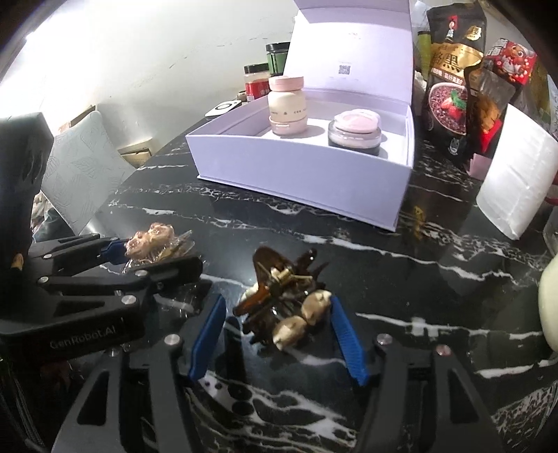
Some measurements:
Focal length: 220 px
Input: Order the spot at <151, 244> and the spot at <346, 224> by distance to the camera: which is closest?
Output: the spot at <151, 244>
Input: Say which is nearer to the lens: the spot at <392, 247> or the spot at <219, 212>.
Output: the spot at <392, 247>
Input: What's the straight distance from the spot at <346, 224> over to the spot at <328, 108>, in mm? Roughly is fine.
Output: 249 mm
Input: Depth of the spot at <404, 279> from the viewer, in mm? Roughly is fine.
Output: 129 mm
